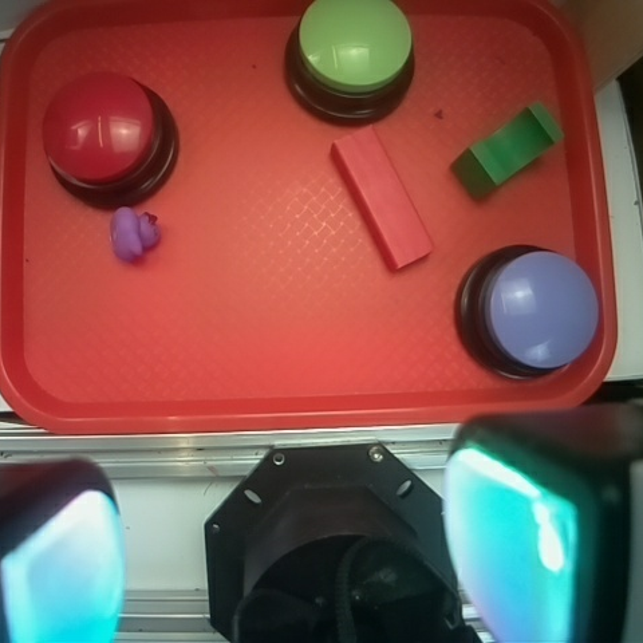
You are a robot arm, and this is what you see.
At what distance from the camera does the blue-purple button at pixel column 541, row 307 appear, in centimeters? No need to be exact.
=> about 26 cm
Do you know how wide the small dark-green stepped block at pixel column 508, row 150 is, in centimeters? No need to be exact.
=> about 3 cm
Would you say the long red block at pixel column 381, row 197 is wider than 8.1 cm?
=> no
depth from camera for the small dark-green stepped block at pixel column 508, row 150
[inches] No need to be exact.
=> about 11 in
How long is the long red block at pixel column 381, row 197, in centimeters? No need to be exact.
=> about 9 cm
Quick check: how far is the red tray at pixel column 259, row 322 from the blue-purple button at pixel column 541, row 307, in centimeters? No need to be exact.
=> about 18 cm
